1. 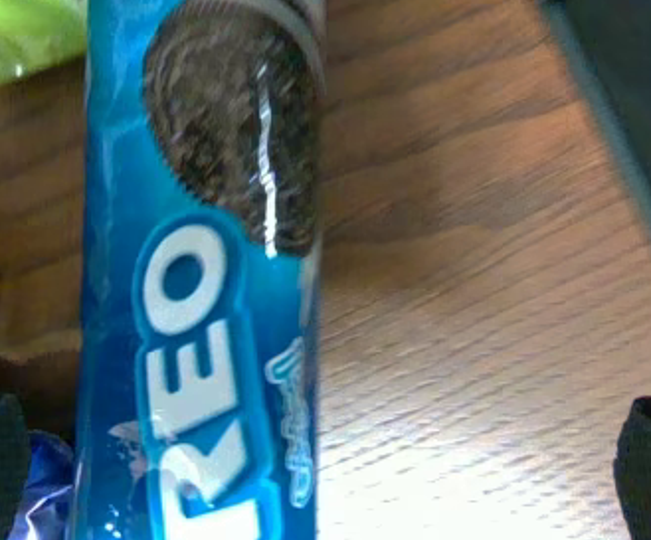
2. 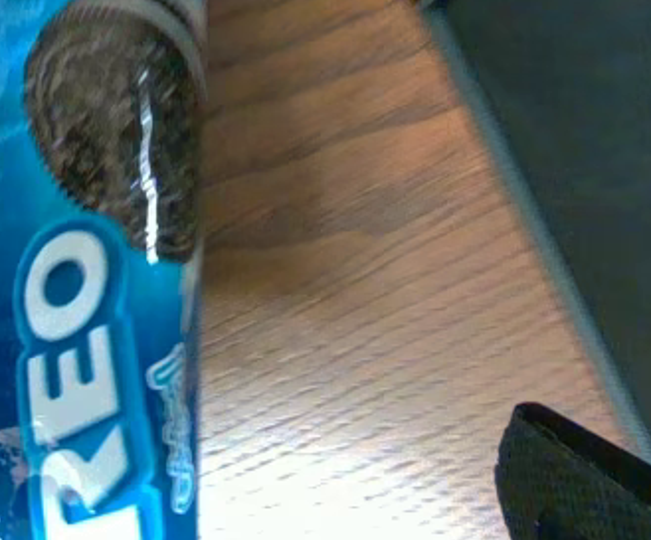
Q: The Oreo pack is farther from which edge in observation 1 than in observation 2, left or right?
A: left
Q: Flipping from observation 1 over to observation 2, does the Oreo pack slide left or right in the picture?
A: left
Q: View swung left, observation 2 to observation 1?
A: yes
